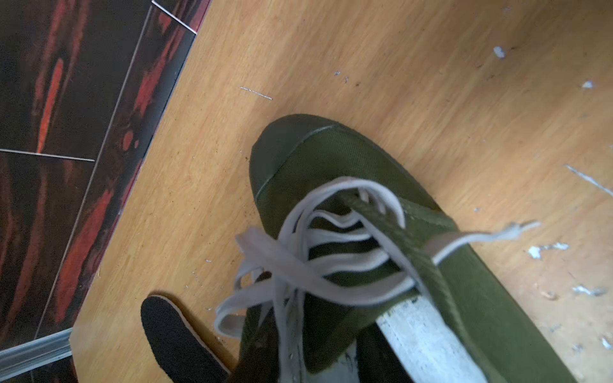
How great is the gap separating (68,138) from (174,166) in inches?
5.84

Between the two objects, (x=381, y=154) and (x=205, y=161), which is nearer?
(x=381, y=154)

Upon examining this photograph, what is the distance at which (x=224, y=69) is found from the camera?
23.9 centimetres

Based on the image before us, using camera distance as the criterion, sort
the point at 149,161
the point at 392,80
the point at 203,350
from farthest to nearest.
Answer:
the point at 149,161 → the point at 203,350 → the point at 392,80

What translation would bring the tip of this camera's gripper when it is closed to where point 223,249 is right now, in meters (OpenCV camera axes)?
(-0.093, 0.005, 0.129)

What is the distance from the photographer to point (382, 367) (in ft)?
0.202

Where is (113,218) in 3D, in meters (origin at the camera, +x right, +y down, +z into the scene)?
(-0.350, 0.042, 0.376)

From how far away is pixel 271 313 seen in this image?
0.273 feet

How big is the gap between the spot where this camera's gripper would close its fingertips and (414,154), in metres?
0.113

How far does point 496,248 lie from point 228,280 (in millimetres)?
220

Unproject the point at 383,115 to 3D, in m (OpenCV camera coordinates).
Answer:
(0.052, -0.052, 0.155)

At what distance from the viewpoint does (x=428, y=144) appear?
14.1cm

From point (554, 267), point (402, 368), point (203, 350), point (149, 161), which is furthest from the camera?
point (149, 161)

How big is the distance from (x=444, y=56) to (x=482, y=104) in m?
0.038

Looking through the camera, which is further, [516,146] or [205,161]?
[205,161]

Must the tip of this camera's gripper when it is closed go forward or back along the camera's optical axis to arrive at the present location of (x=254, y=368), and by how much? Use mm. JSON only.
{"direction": "back", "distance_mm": 34}

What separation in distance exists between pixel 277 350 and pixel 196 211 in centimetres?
21.6

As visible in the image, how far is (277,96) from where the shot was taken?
0.200 m

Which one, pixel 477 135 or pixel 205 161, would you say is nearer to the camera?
pixel 477 135

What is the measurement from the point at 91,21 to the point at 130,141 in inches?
5.55

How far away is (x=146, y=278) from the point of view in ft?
0.956

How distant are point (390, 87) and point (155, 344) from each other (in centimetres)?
37.4

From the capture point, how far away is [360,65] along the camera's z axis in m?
0.165

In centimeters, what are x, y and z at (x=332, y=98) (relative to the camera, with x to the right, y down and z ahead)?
(1.7, -7.2, 17.4)

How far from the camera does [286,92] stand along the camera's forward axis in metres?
0.196

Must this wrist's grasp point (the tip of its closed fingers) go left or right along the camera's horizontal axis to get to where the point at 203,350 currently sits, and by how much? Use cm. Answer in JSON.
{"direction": "left", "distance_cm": 11.6}

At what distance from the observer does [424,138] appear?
142 millimetres
